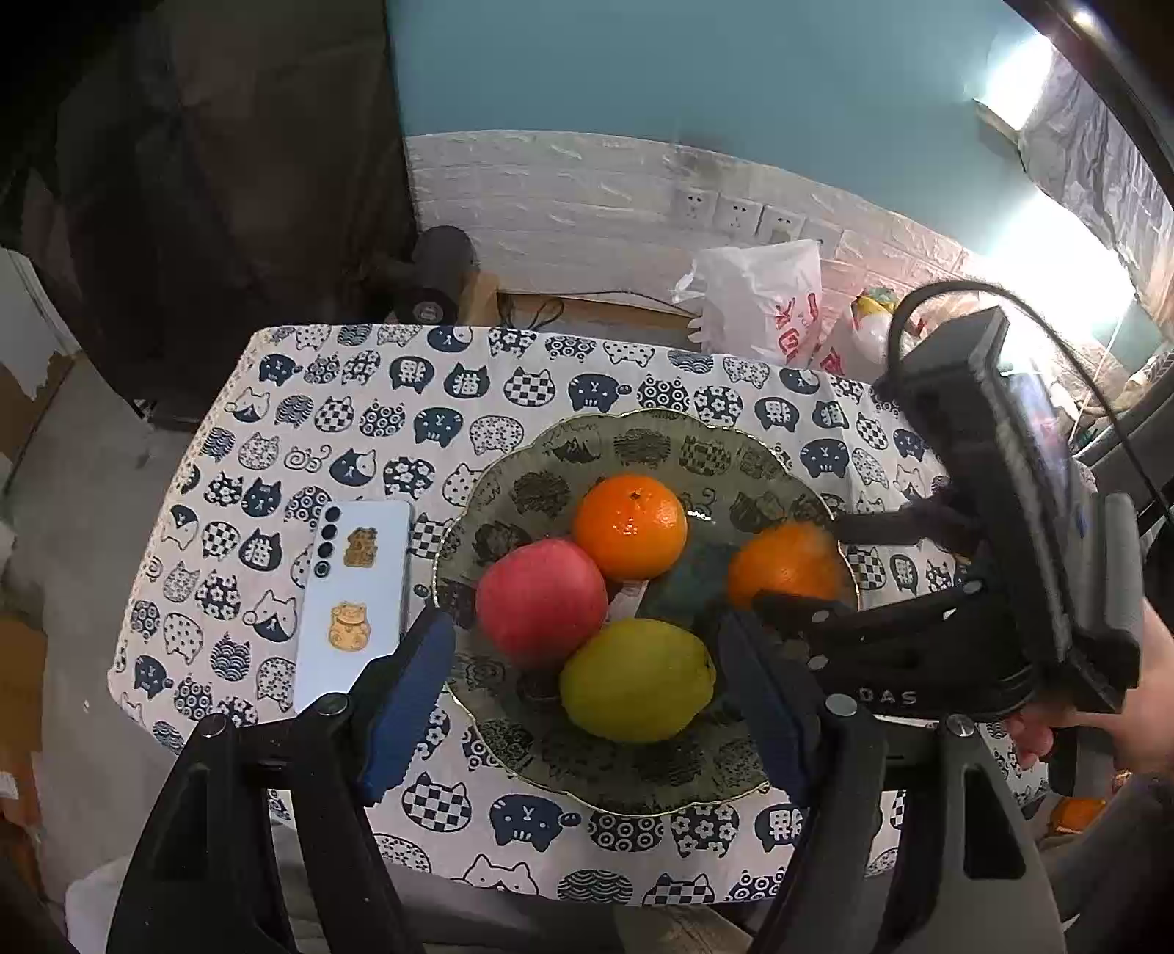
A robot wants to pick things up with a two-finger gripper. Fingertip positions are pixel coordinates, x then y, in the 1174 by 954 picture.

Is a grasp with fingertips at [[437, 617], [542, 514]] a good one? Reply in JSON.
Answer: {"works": false, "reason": "slips"}

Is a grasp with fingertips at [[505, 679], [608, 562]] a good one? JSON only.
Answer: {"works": true}

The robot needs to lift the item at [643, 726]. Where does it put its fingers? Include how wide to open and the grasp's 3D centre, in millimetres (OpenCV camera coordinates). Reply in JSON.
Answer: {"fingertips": [[530, 706], [639, 600]], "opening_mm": 88, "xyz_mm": [2, 86, 238]}

